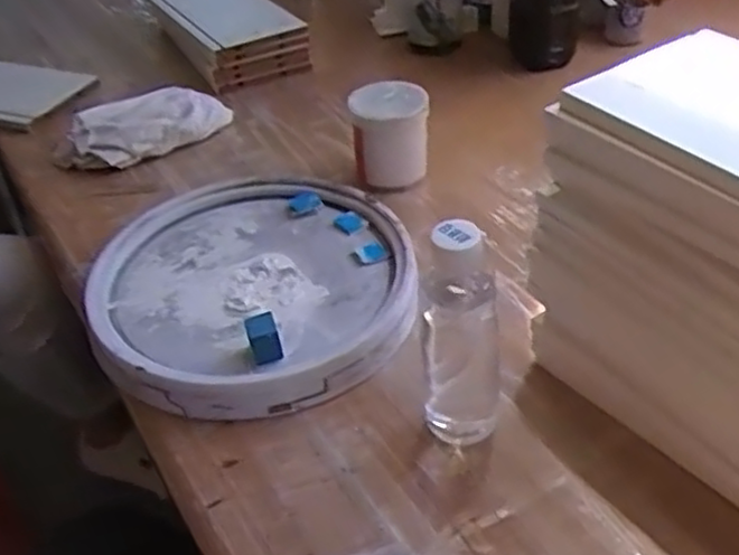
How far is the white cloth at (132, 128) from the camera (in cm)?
95.2
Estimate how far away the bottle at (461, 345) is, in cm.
53.8
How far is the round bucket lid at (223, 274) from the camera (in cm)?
71.5
